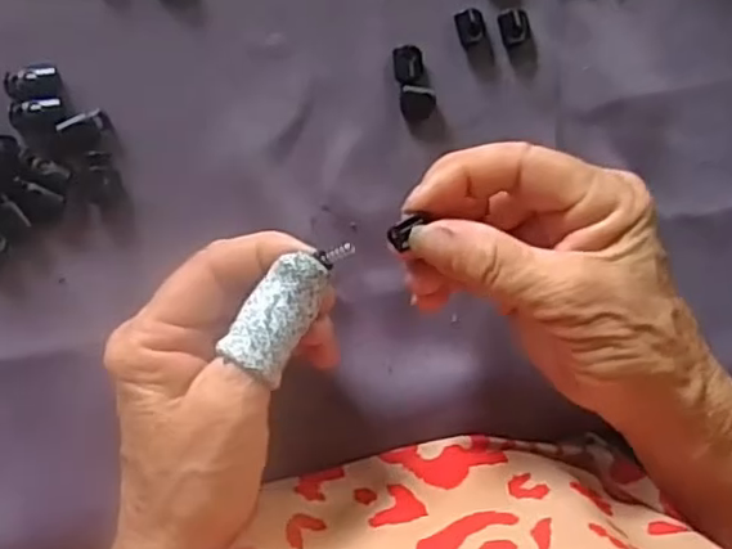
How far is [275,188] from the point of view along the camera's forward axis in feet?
1.083

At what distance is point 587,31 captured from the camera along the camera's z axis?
1.139ft

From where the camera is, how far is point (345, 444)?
1.112ft

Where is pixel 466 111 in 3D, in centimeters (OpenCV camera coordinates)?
(4.4, -7.1, 34.0)

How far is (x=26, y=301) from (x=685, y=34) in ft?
1.006

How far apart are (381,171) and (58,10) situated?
0.481 feet

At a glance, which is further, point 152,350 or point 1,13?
point 1,13

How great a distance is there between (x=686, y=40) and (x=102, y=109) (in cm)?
25.6

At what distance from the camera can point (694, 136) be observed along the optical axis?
1.172 feet

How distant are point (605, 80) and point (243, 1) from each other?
0.161m

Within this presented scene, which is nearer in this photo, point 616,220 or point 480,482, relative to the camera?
point 616,220

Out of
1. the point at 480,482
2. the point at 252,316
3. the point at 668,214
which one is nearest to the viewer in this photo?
the point at 252,316

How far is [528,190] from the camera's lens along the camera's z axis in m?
0.272

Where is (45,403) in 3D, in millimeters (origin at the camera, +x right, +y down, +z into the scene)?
(-131, 52, 323)

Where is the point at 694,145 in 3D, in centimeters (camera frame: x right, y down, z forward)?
(15.0, -5.9, 35.8)

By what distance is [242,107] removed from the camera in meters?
0.329

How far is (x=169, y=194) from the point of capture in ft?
1.066

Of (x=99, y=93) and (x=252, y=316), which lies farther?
(x=99, y=93)

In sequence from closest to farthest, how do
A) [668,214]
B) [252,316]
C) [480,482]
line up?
[252,316]
[480,482]
[668,214]

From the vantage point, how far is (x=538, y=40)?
344 mm

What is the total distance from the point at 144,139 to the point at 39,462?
139 millimetres

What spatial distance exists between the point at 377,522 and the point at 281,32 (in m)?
0.203

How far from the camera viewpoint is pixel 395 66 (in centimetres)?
33.3
